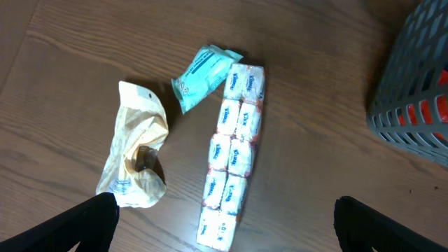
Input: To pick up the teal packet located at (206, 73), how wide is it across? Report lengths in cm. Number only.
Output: 5.5
